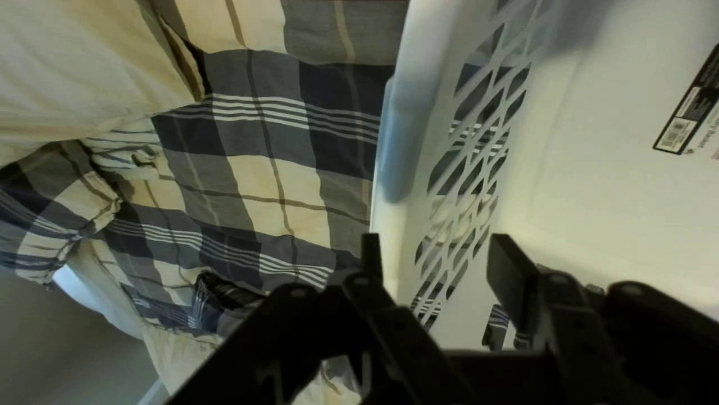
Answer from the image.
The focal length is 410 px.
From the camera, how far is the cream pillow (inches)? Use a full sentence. Seen from the camera, the cream pillow lies at a depth of 20.5 inches.
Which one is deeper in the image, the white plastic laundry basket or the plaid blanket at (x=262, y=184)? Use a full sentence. Checking the plaid blanket at (x=262, y=184) against the white plastic laundry basket, the farther from the camera turns out to be the plaid blanket.
